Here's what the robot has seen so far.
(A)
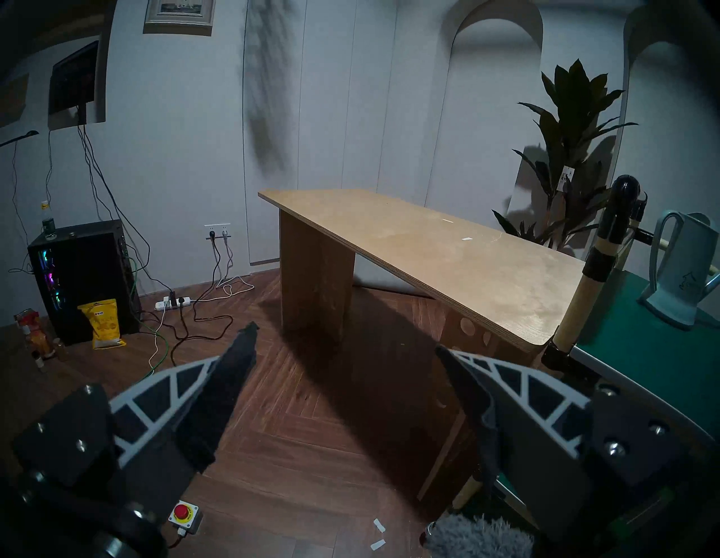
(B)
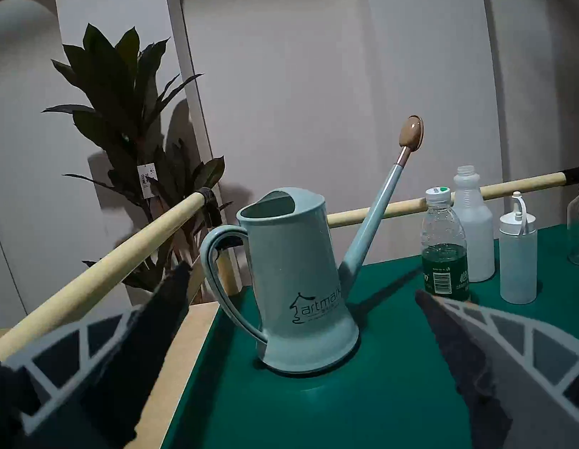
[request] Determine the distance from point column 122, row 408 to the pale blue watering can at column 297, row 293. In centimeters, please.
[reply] 34 centimeters
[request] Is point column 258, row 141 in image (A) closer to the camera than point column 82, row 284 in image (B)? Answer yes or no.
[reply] no
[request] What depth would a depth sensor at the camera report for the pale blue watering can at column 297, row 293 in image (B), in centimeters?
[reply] 41 centimeters
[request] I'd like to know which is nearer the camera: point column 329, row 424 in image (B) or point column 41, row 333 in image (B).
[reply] point column 41, row 333 in image (B)
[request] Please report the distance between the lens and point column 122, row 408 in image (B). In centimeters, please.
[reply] 8 centimeters
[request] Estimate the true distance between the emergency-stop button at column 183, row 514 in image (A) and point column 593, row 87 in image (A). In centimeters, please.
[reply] 218 centimeters
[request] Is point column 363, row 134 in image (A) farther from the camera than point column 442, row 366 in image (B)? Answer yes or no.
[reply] yes
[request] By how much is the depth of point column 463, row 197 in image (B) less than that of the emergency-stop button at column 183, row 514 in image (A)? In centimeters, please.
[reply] 10 centimeters
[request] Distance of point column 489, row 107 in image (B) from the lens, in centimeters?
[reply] 138 centimeters
